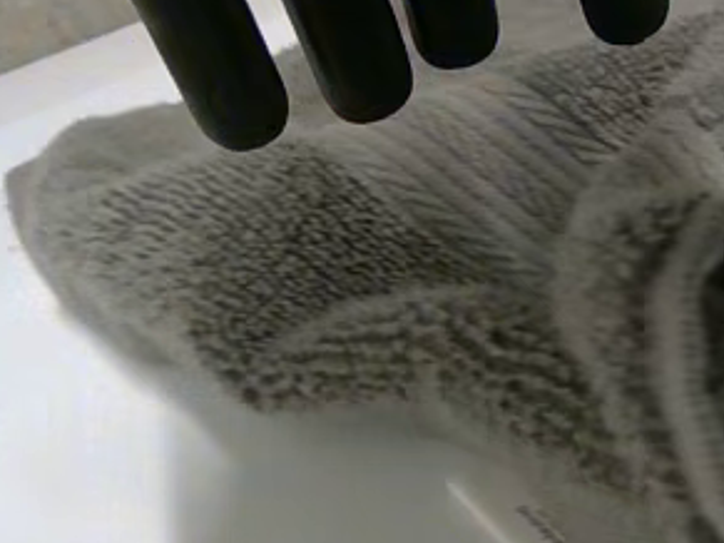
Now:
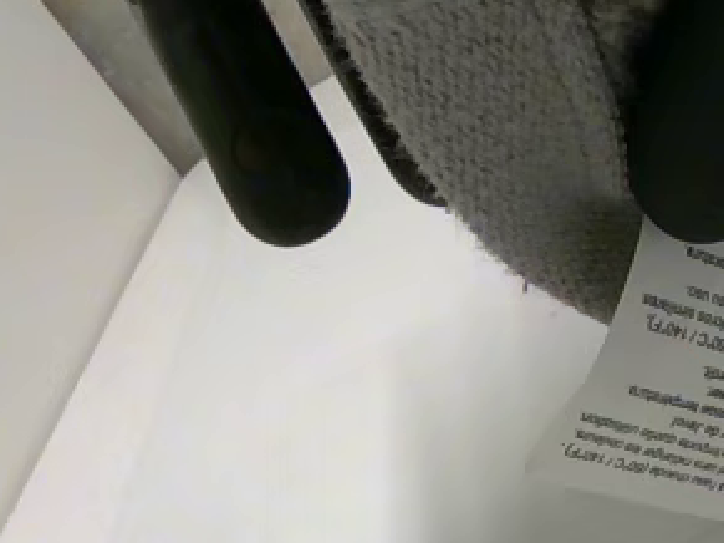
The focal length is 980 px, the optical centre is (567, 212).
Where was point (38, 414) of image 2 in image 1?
out of view
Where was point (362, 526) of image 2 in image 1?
out of view
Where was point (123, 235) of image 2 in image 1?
out of view
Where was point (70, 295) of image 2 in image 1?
out of view
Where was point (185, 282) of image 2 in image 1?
out of view
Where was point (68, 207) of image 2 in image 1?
out of view
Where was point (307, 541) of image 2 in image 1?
out of view
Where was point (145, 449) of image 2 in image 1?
out of view
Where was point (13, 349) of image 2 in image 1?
out of view
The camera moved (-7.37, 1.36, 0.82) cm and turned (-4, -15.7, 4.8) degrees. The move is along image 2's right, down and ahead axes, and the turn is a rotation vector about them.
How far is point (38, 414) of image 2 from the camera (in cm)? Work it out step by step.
Match in image 1: out of view, so can't triangulate
Depth by eye ≈ 40.8 cm
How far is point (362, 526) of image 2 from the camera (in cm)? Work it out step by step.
Match in image 1: out of view, so can't triangulate
Depth by eye ≈ 23.4 cm
